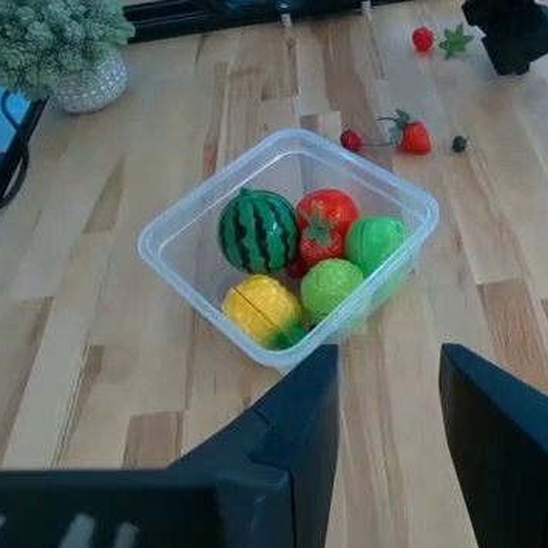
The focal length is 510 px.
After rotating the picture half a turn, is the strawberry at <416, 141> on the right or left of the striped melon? Left.
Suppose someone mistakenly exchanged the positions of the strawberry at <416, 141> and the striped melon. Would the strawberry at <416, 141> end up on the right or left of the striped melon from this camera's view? Left.
